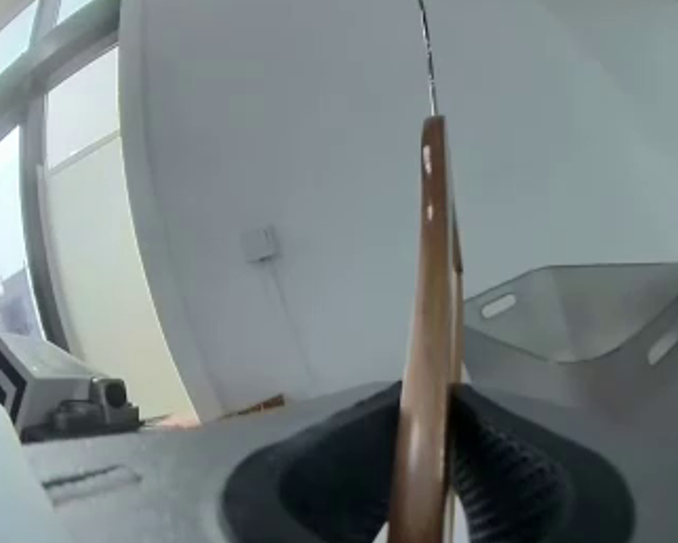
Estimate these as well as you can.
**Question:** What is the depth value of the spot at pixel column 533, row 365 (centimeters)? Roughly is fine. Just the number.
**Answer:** 29

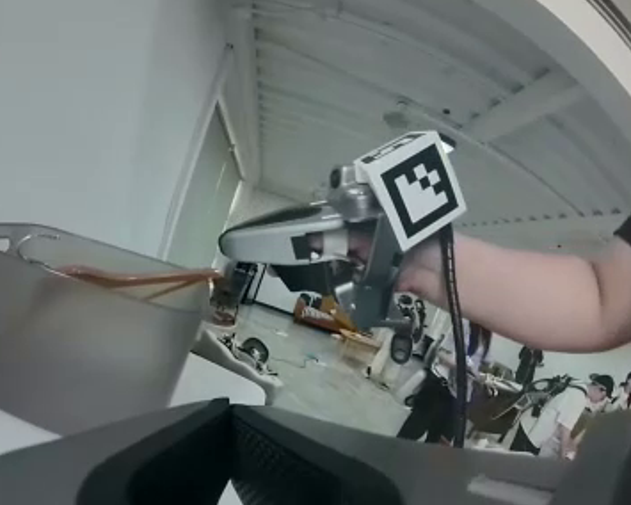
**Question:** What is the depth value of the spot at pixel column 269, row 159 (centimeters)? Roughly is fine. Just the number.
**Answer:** 468

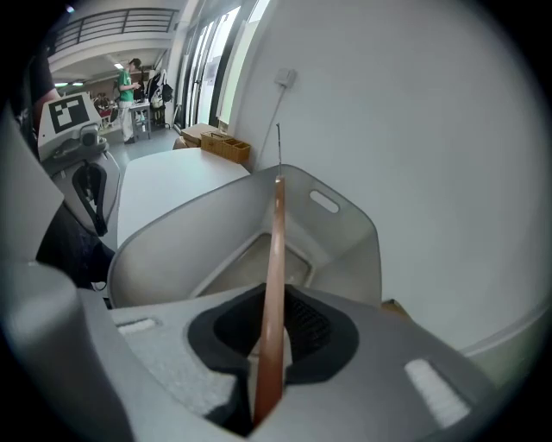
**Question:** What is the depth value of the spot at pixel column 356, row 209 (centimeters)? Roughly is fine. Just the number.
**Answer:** 29

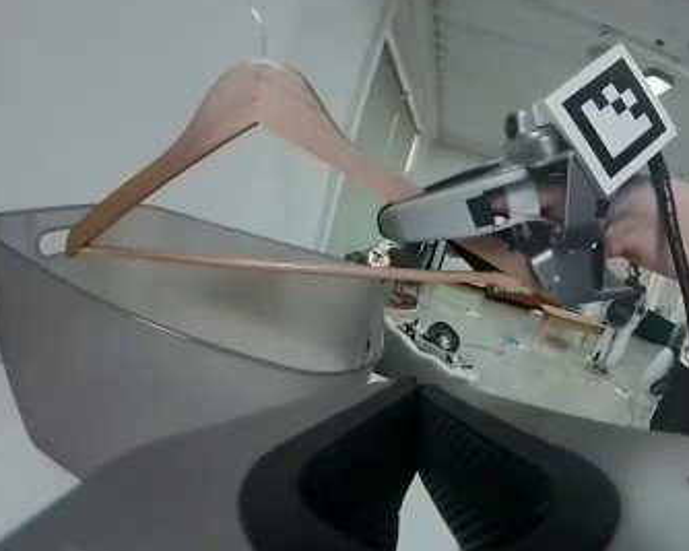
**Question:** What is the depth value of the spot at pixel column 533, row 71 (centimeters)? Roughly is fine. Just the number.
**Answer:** 219

